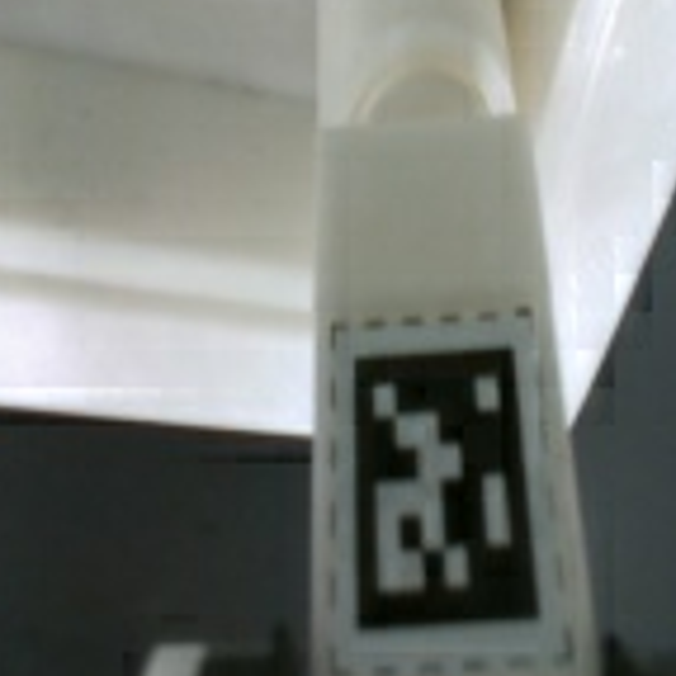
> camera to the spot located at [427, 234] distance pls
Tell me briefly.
Approximately 8.3 cm.
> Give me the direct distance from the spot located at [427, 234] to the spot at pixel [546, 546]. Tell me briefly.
They're about 2.3 cm apart.
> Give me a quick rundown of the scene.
A pale upright part carrying a black-and-white fiducial-style tag runs up the middle to right of the frame. White surfaces sit behind it on both sides, with dark grey areas below them. The image is blurry, so fine detail is hard to make out.
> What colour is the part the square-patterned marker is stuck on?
It's white, or a pale off-white.
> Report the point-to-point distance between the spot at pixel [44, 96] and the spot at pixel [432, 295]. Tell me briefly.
~9.3 cm
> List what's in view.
black-and-white marker, pale upright part, white panels, dark grey background
